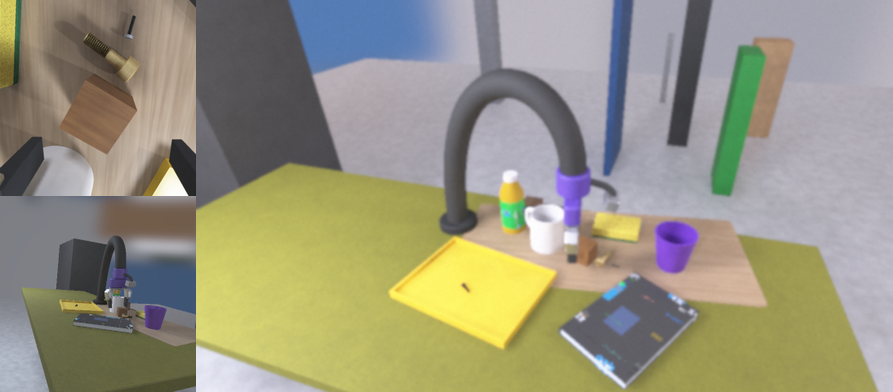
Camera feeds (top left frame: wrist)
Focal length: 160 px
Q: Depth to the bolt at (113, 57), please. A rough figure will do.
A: roughly 12 cm
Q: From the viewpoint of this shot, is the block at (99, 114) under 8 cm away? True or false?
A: false
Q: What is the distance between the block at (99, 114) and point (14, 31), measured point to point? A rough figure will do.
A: roughly 9 cm
